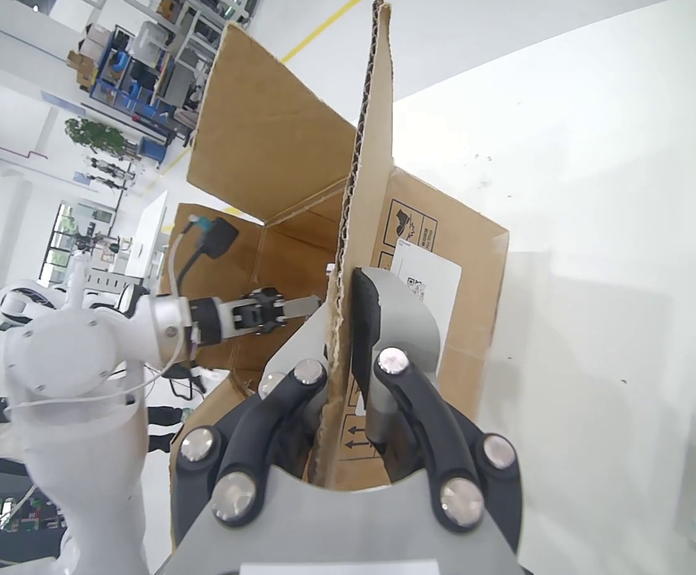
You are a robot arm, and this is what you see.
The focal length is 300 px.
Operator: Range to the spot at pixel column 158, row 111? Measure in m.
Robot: 4.739 m, roughly.
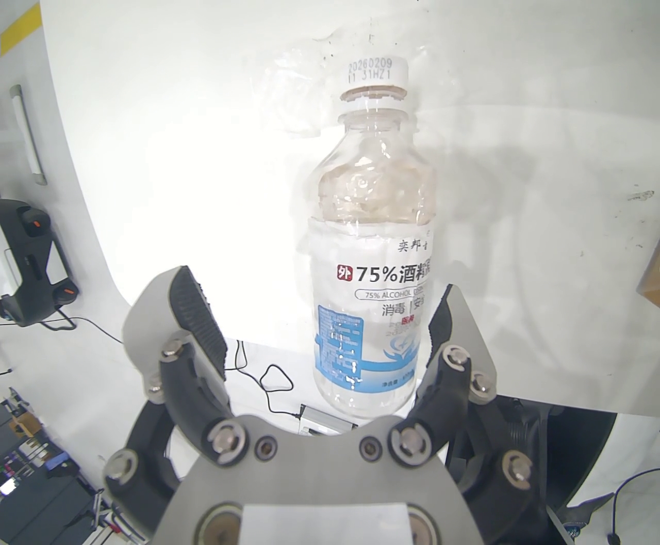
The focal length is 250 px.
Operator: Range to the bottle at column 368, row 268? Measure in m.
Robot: 0.102 m, roughly.
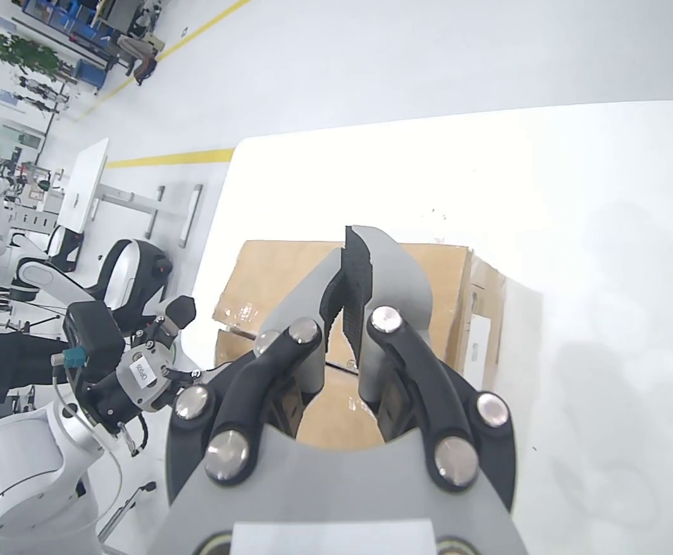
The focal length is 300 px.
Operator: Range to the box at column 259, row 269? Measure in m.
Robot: 0.396 m, roughly.
